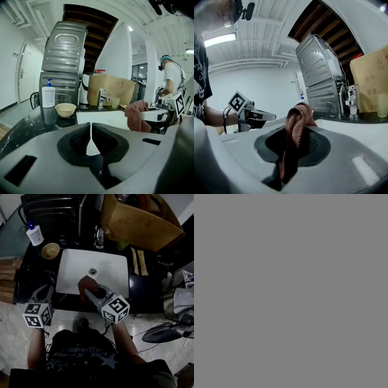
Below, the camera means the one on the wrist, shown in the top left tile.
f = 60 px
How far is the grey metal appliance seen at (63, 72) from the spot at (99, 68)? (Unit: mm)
1658

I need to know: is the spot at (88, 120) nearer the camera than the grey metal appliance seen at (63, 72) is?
yes

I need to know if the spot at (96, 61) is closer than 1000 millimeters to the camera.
no

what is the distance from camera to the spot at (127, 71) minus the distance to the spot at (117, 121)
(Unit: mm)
607

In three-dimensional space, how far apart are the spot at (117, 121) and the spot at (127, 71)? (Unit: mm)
961

